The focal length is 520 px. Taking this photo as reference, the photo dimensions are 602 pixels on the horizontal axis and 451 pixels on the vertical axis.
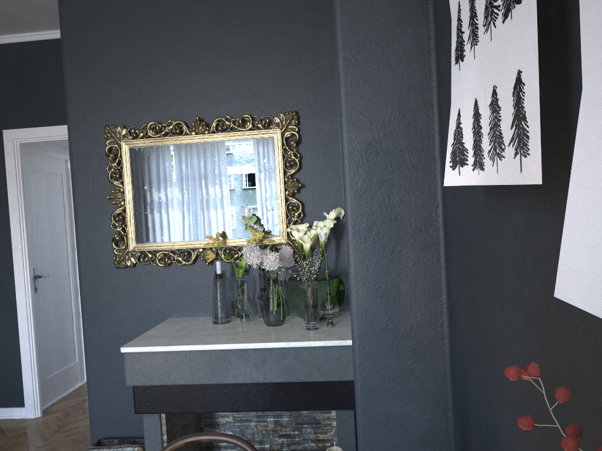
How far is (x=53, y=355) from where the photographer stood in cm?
451

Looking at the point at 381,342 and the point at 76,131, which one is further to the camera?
the point at 76,131

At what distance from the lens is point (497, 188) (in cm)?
99

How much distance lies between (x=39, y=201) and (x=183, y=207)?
7.58 ft

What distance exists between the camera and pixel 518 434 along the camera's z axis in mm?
941

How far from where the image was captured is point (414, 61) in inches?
62.2

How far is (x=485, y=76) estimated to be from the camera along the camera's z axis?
68cm

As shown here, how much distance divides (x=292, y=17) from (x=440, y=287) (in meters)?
1.75

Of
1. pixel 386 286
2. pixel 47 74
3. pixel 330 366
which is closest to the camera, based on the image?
pixel 386 286

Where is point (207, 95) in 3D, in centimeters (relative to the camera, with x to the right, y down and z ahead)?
(-49, -73, 276)

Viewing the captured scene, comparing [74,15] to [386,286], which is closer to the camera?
[386,286]

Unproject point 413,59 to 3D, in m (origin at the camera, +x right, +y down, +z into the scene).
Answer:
(0.34, -0.53, 1.58)

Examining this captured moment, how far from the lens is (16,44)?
4037 millimetres

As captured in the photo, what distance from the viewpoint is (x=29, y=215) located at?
4.28 metres

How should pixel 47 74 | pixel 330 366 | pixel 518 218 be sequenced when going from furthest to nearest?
pixel 47 74
pixel 330 366
pixel 518 218

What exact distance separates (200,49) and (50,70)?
1.91m

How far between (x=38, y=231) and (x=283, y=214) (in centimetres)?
271

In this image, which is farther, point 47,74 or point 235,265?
point 47,74

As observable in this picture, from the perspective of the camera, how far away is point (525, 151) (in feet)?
1.76

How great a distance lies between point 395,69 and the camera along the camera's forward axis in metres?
1.59

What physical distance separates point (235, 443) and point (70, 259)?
4.00 m

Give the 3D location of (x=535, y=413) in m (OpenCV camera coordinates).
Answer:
(0.38, 0.29, 0.84)

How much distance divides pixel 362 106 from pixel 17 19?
3.27m
